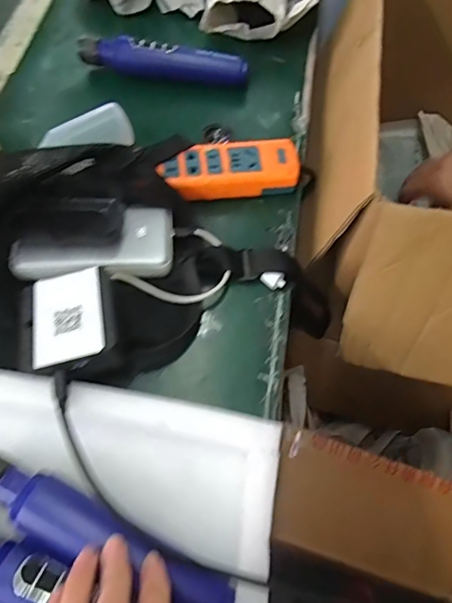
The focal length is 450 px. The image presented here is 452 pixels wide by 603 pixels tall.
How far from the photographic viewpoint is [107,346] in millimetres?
330

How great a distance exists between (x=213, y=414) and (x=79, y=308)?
0.132 metres

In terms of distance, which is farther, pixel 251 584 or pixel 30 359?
pixel 30 359

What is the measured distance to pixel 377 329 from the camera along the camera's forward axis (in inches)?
16.98

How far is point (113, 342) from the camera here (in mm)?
332

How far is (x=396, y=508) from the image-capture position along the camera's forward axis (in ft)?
1.539

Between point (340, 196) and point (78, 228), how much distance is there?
23.5cm

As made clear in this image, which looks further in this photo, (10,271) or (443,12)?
(443,12)

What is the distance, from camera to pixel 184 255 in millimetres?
413

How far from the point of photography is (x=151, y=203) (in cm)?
41.4

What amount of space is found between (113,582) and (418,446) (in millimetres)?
522

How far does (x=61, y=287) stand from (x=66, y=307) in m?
0.021

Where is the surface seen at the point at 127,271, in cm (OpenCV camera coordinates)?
(-8.9, -2.7, 40.3)

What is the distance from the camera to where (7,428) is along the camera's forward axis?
331 mm

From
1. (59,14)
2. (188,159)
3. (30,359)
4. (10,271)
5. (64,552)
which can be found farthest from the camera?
(59,14)

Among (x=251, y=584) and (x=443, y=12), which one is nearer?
(x=251, y=584)

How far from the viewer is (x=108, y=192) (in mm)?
403

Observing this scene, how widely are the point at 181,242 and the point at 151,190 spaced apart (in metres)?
0.055

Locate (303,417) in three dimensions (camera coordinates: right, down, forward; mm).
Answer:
(103, 154, 598)

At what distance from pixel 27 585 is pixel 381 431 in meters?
0.561

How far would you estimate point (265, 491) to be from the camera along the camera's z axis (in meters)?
0.305

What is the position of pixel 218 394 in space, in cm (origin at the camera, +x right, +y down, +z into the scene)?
(-0.7, 8.2, 39.9)

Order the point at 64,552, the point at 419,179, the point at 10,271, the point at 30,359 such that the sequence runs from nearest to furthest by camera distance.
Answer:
the point at 64,552 → the point at 30,359 → the point at 10,271 → the point at 419,179
